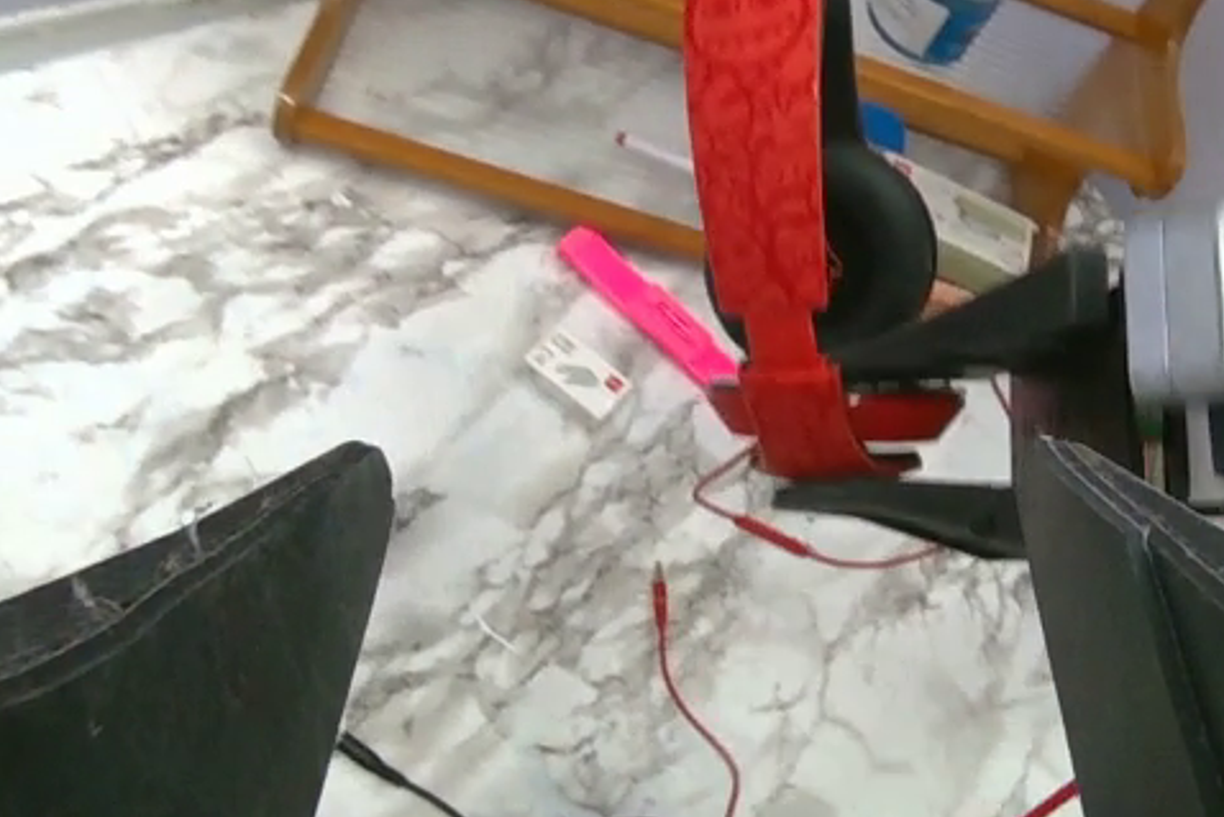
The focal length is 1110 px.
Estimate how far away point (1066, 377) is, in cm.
31.2
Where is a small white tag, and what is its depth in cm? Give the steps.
Position in the image: (562, 362)
Edge pixels: (543, 342), (615, 407)
Span in pixels = √((615 - 543)² + (407 - 342)²) = 97 px
Physical span ≈ 5.4 cm
Distance = focal length × physical span / span in pixels = 1110 × 5.4 / 97 = 61.8 cm
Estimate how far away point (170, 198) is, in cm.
59.3
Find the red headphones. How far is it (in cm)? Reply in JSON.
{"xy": [820, 234], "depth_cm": 28.2}
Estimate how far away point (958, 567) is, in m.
0.65
